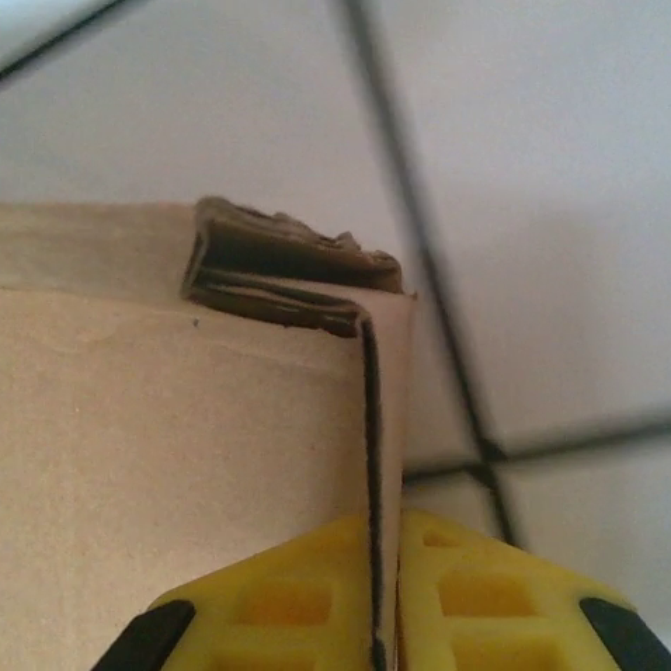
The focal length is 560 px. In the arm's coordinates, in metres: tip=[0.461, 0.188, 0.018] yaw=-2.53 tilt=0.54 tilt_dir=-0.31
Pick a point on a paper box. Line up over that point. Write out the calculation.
Paper box: pixel (134, 447)
Going straight down, the gripper lands at: (389, 538)
Gap right in the image ≈ -0.052 m
Gap up in the image ≈ 0.013 m
Image right, in the arm's axes = (cos(yaw), sin(yaw)) = (cos(-2.53), sin(-2.53)) = (-0.819, -0.574)
Image up, in the arm's axes = (-sin(yaw), cos(yaw)) = (0.574, -0.819)
Move = gap right × image right + gap up × image up = -0.052 × (-0.819, -0.574) + 0.013 × (0.574, -0.819) = (0.050, 0.019) m
Target = tip + move = (0.461, 0.188) + (0.050, 0.019) = (0.511, 0.207) m
Distance to move = √(0.050² + 0.019²) = 0.053 m
Lined up before moving (within 0.02 m)? 0.053 ≥ 0.02, so no
